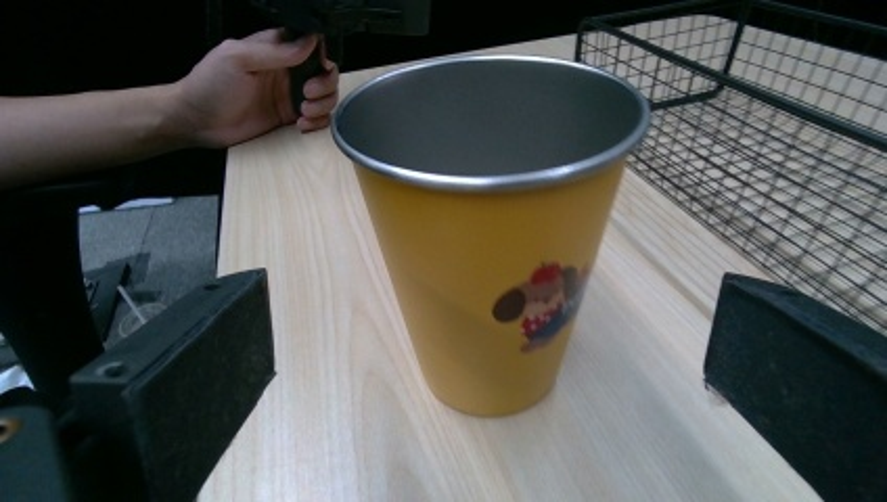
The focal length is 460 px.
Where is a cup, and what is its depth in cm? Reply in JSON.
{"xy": [488, 241], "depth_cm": 10.7}
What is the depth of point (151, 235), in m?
1.465
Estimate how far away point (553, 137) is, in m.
0.158
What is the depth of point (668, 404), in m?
0.173
